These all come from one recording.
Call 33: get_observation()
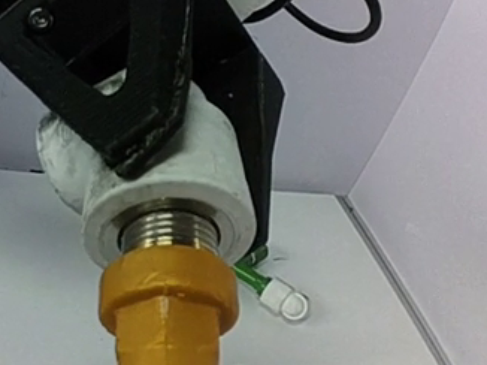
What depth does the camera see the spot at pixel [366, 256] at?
~830 mm.
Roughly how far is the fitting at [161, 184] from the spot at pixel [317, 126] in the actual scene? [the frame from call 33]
~766 mm.
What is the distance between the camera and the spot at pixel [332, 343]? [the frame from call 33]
~652 mm.
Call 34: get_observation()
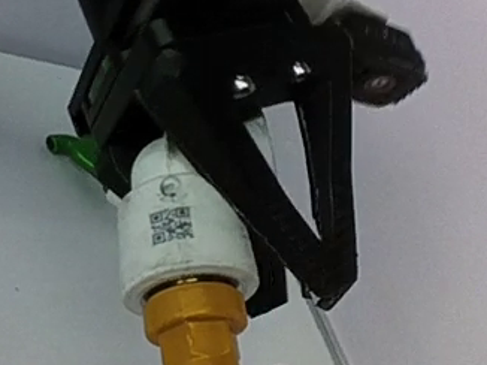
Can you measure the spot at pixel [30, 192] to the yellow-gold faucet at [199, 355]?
~428 mm.
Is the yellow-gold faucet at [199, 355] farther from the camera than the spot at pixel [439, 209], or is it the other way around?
The spot at pixel [439, 209].
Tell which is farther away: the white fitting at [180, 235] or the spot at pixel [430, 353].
The spot at pixel [430, 353].
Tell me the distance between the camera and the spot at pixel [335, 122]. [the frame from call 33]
~851 mm.
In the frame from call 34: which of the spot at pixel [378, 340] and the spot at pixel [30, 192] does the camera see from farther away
The spot at pixel [378, 340].
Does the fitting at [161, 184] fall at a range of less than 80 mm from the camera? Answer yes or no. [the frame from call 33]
No.
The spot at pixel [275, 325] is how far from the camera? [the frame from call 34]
~590 mm.
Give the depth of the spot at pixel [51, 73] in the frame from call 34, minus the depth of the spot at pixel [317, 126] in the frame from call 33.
-210 mm.
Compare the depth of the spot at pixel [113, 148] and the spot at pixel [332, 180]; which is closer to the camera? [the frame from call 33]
The spot at pixel [113, 148].
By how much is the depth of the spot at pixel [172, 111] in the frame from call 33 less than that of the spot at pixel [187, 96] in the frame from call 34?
28 mm.
